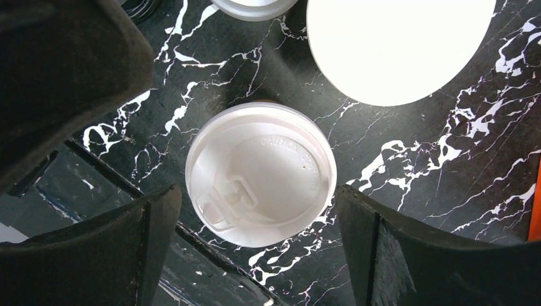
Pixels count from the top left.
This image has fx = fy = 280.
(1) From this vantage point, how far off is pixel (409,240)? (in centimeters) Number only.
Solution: 7.3
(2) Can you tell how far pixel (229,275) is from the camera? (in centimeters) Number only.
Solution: 31.8
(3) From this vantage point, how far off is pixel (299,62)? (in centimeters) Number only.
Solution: 22.6
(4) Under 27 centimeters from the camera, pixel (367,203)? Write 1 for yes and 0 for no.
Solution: 1
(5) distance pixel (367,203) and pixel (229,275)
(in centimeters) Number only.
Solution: 25.6
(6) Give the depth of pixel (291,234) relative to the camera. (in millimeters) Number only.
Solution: 175
